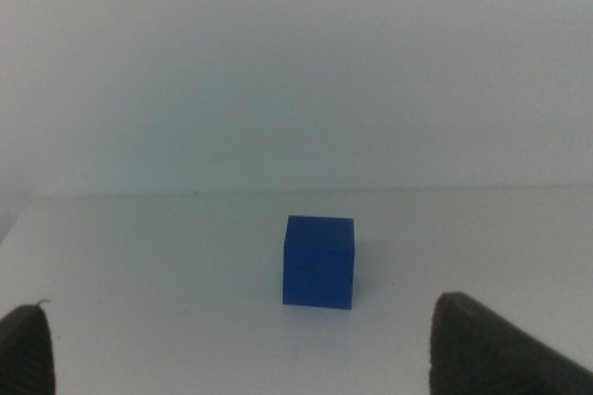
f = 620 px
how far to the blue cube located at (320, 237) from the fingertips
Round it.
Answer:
about 34 cm
